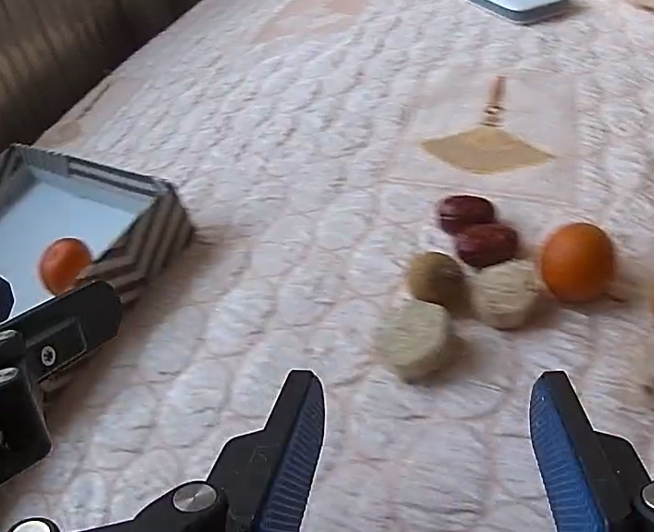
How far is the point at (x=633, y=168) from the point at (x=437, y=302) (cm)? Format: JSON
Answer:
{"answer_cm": 13.5}
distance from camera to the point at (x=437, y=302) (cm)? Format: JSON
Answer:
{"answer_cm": 22.7}
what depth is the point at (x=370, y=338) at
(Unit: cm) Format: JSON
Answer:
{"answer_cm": 23.7}
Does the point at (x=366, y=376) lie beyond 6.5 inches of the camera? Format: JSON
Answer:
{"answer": true}
